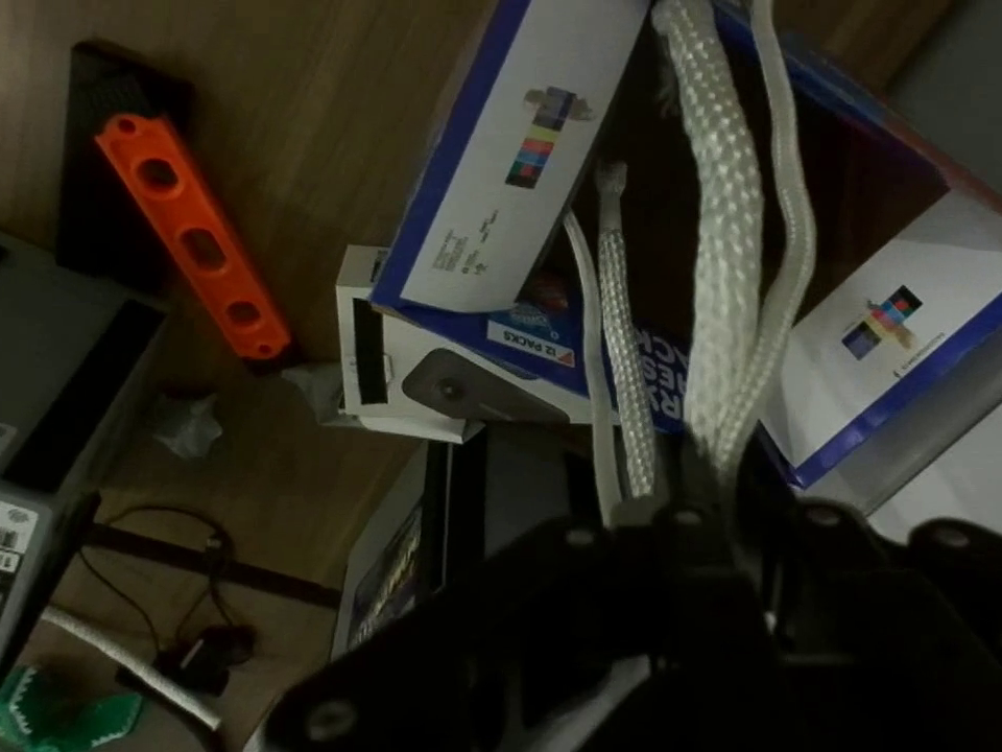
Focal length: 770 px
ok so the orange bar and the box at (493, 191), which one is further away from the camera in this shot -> the orange bar
